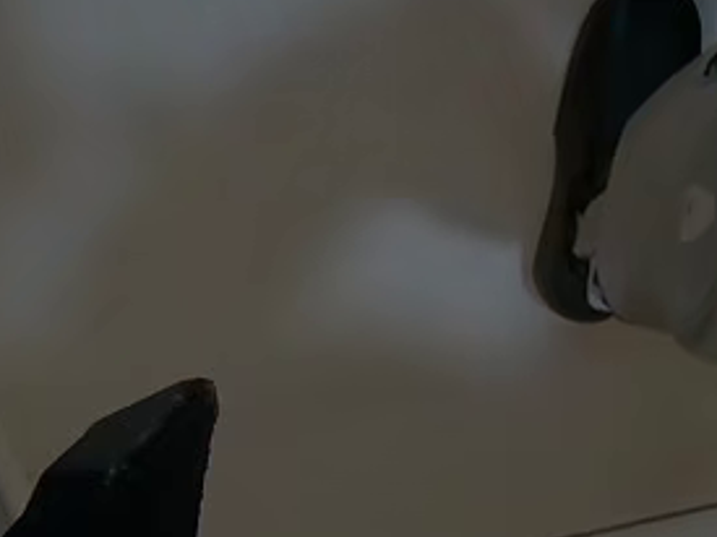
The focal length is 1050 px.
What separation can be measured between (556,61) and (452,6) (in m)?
0.065

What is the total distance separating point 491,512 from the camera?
66.6 cm

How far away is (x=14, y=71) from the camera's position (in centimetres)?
60.3

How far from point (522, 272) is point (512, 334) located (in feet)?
0.133

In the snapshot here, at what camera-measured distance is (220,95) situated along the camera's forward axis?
23.59 inches

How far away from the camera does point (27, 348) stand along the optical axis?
25.77 inches

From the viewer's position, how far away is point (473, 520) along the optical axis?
66.9cm

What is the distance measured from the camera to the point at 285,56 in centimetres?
58.9

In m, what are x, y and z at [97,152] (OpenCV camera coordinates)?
(-0.148, -0.066, 0.615)

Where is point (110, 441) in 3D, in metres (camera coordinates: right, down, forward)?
(-0.021, 0.015, 0.092)

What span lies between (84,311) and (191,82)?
0.156m

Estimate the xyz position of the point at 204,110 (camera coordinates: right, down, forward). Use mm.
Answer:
(-85, -89, 602)

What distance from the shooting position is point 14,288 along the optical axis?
644 millimetres

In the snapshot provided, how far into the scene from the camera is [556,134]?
1.931 feet

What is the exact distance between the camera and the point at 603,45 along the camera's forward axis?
0.562 meters
